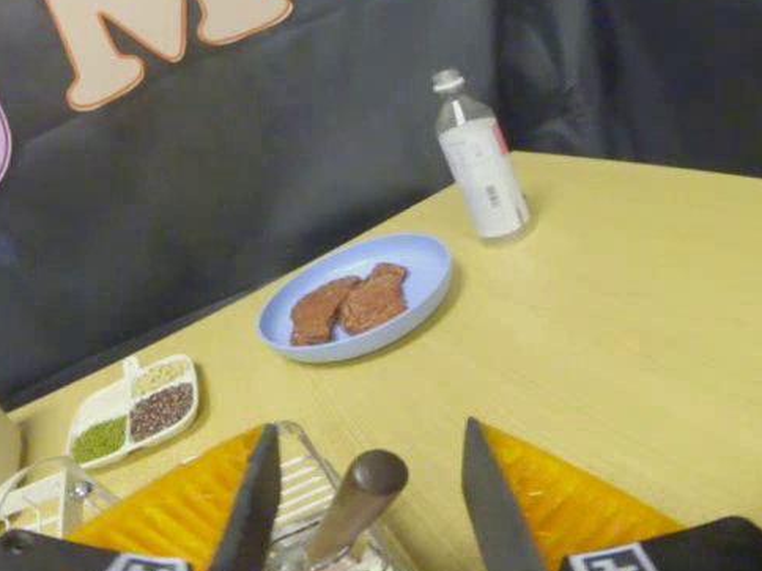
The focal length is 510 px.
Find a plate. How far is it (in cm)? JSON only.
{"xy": [414, 250], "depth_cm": 56.8}
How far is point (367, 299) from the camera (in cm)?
49.7
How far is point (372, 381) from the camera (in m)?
0.400
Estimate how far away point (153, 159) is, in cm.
68.2
